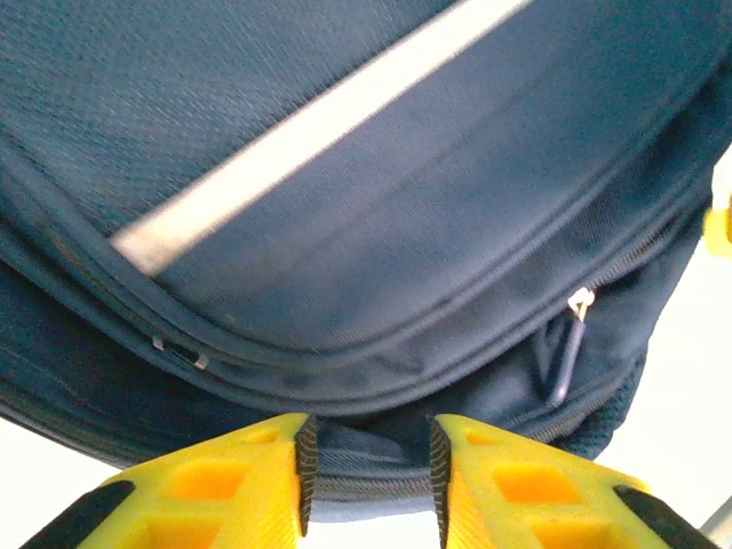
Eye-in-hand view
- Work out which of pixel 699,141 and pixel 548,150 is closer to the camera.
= pixel 548,150
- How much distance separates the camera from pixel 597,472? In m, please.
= 0.066
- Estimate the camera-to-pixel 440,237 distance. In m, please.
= 0.120
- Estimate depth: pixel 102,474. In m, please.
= 0.146
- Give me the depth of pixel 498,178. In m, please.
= 0.124
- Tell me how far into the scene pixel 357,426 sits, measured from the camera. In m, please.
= 0.136
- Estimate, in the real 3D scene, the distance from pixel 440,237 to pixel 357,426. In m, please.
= 0.063
